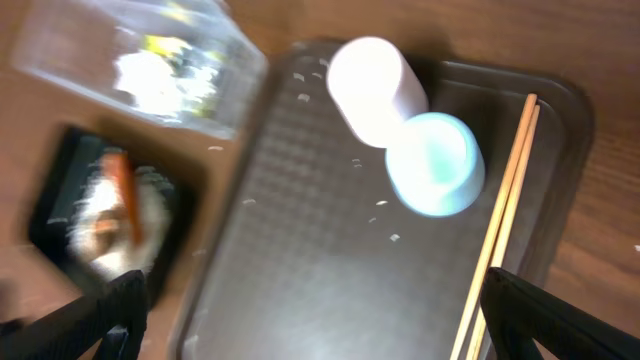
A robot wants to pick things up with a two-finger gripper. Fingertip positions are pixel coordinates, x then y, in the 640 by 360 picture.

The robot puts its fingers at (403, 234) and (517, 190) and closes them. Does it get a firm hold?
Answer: No

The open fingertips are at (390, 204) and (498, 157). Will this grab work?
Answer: Yes

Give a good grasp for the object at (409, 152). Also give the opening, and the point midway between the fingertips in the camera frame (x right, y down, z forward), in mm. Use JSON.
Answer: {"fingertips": [[382, 186], [492, 147]], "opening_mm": 79, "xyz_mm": [84, -8, 232]}

